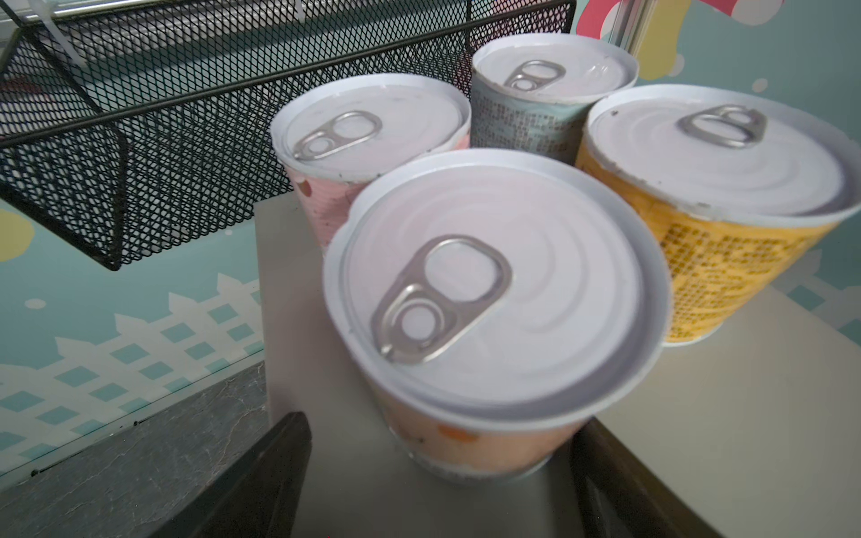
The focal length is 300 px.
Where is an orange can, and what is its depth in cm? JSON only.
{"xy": [737, 174], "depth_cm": 8.8}
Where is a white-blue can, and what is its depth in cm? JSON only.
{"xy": [542, 77], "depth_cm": 13.6}
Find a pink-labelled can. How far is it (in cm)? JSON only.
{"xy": [366, 122], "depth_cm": 11.6}
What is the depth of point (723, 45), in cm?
40.6
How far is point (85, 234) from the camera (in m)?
0.17
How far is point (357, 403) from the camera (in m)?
0.11
